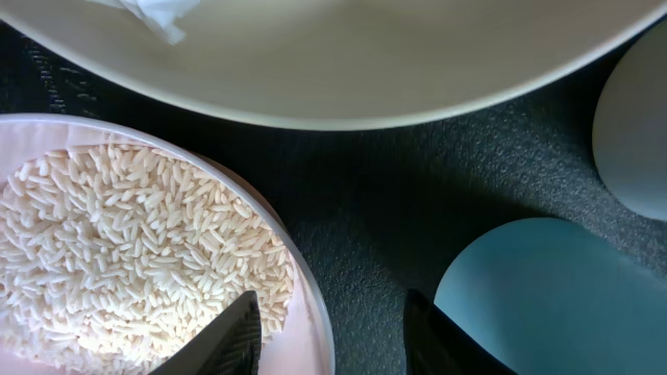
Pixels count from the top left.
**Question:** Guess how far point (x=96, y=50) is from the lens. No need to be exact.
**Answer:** 7 cm

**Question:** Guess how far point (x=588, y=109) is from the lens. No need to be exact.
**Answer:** 12 cm

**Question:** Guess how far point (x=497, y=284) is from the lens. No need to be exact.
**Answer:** 11 cm

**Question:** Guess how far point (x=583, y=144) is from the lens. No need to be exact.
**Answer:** 12 cm

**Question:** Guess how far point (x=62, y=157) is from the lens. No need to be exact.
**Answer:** 9 cm

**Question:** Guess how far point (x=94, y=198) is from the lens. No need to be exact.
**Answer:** 10 cm

